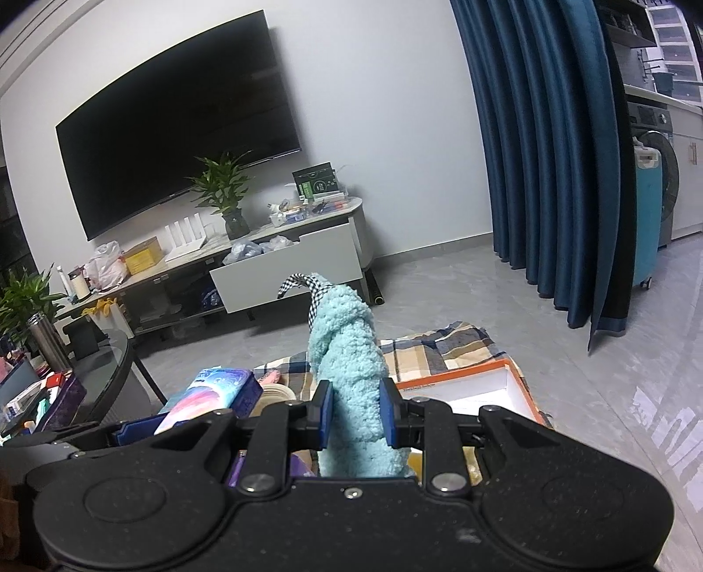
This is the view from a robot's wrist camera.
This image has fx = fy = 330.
Operator: Locate a fluffy light-blue cloth and estimate the distance from the camera (m).
Robot: x=347, y=365, 0.13 m
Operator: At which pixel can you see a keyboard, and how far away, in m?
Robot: I can't spot any keyboard.
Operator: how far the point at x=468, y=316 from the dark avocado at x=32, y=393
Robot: There isn't a dark avocado in this view.
Operator: Range to the orange-rimmed white box?
Robot: It's roughly 0.37 m from the lens.
